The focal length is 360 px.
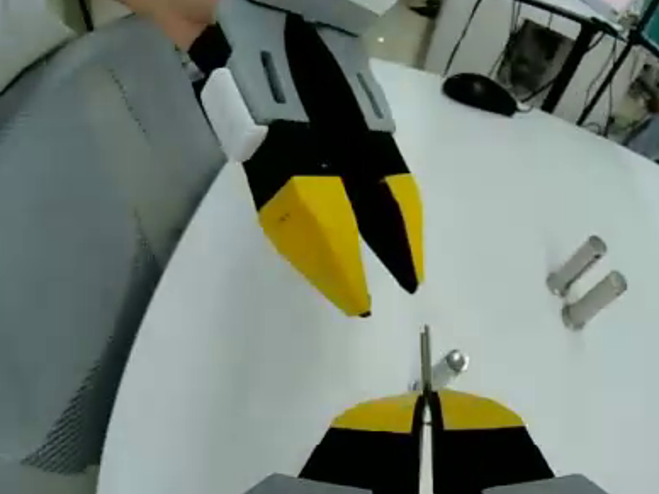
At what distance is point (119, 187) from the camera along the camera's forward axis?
25.2 cm

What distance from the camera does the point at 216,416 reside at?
19.8 centimetres

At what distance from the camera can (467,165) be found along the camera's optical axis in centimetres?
35.6

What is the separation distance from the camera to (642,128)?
1371 millimetres

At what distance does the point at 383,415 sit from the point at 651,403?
0.299 meters

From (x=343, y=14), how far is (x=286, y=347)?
0.638 feet

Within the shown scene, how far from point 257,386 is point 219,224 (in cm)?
13.1

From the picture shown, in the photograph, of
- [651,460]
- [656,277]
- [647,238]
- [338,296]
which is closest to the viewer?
[338,296]

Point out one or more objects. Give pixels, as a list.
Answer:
- cotter pin (425, 360)

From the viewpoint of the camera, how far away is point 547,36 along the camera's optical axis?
1762 mm

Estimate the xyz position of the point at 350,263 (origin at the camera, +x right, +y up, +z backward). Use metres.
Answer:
(0.007, -0.005, -0.115)

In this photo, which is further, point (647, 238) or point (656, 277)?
point (647, 238)

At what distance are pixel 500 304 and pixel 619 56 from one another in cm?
180.5

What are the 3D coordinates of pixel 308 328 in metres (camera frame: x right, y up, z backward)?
(-0.016, -0.054, -0.239)

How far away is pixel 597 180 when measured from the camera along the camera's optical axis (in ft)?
1.231

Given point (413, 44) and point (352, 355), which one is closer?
point (352, 355)

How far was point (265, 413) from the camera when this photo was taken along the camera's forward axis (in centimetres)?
20.3

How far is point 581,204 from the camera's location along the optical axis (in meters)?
0.342
